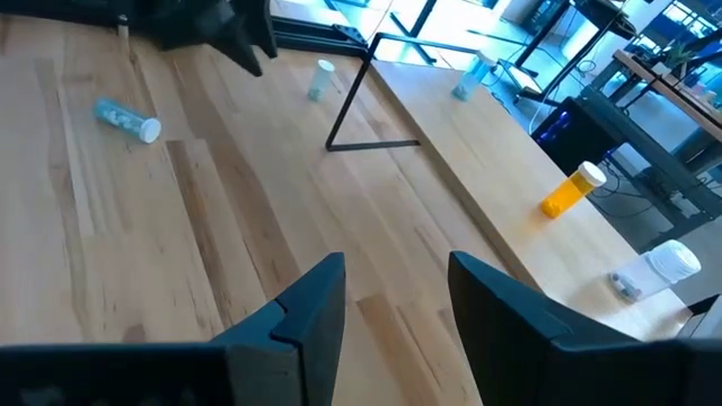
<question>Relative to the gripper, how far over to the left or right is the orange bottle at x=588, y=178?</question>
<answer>Right 0.194 m</answer>
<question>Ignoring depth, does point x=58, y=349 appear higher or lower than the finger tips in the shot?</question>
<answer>Lower</answer>
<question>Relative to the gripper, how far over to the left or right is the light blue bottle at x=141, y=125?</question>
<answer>Left 0.256 m</answer>
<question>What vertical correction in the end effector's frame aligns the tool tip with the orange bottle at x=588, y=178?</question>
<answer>Down 0.041 m</answer>
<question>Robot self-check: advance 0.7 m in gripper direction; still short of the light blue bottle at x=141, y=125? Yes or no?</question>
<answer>No</answer>
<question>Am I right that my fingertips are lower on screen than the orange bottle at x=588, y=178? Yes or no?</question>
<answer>Yes</answer>
